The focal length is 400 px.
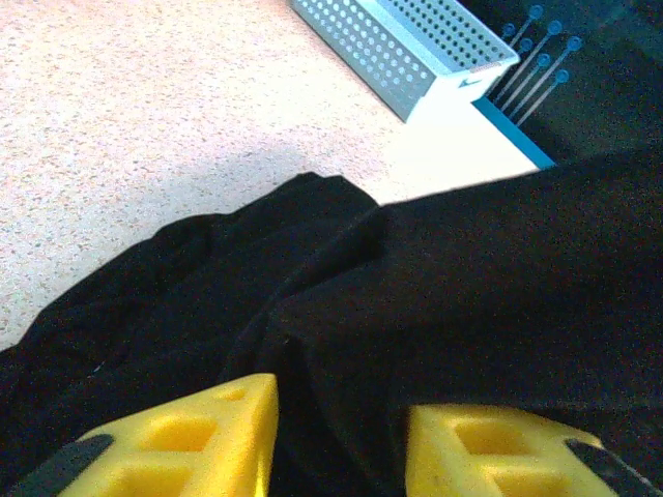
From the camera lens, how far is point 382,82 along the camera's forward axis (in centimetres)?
53.4

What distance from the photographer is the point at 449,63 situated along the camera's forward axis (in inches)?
25.77

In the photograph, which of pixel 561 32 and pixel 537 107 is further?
pixel 537 107

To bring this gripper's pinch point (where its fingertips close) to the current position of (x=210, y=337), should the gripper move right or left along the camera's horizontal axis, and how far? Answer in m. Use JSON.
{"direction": "left", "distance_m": 0.073}

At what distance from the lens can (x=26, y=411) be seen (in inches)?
8.68

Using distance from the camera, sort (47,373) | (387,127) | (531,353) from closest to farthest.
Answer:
(531,353), (47,373), (387,127)

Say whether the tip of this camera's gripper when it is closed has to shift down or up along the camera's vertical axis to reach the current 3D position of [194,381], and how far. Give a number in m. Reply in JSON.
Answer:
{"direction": "down", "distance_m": 0.040}

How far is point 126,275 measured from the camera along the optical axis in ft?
0.92

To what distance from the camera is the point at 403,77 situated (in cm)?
50.8

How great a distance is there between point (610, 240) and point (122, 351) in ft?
0.85

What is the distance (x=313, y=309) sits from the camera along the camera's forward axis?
78 mm

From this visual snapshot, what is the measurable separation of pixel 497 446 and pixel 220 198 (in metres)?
0.34

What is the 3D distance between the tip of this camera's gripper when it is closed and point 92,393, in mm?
179

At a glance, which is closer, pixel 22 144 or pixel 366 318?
pixel 366 318

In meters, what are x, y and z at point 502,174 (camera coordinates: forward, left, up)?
(0.553, -0.236, 0.101)

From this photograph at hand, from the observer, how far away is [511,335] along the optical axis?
66mm

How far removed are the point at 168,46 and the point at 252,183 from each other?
21.7 cm

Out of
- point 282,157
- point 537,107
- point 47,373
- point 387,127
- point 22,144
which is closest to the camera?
point 47,373

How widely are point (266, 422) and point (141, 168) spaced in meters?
0.34

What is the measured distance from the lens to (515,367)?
0.213ft

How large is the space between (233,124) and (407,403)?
411 mm

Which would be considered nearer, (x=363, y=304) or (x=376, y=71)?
(x=363, y=304)

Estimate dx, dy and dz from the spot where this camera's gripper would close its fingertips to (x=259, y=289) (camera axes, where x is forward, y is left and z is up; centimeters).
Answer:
(16.9, 4.8, 0.7)

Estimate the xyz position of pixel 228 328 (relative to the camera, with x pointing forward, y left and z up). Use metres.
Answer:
(0.244, 0.062, -0.049)

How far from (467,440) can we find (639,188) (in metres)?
0.05

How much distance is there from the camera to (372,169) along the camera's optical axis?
46.8cm

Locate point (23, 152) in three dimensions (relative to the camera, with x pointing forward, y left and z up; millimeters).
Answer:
(334, 258, 80)
